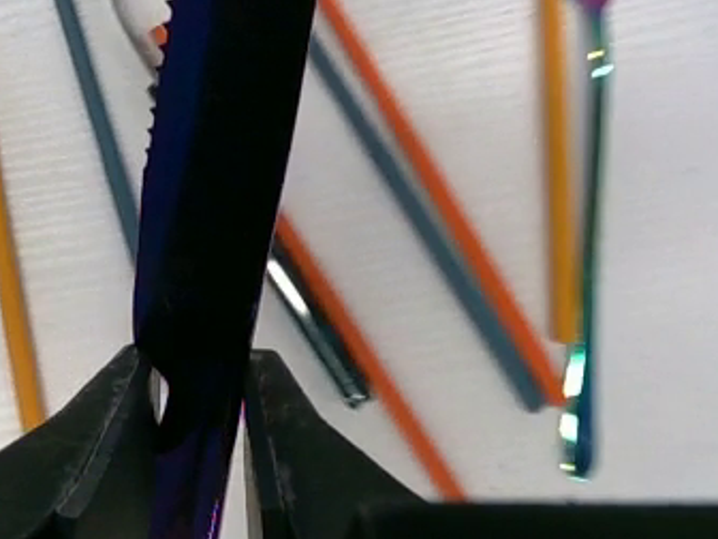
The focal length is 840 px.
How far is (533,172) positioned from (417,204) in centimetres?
3.7

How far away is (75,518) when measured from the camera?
0.229 ft

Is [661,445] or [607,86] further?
[661,445]

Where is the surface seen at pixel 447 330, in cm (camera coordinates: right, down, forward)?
(2.7, 1.9, 26.7)

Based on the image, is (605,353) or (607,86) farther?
(605,353)

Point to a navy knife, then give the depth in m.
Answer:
[242, 65], 0.118 m

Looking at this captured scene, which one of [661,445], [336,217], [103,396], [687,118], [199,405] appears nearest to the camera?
[103,396]

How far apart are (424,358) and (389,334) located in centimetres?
1.4

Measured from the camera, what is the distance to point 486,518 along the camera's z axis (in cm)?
3.5

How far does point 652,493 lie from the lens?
30.4 centimetres

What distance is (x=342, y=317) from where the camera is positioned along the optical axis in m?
0.256

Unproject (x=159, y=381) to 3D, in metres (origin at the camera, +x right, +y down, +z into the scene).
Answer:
(-0.032, 0.018, 0.132)

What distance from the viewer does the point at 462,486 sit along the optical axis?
11.14 inches

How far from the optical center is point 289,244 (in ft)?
0.801

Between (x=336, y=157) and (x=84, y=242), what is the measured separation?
7.7 centimetres

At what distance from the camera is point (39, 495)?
0.255 ft

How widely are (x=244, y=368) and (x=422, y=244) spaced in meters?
0.130

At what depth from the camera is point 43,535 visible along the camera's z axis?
0.062 meters
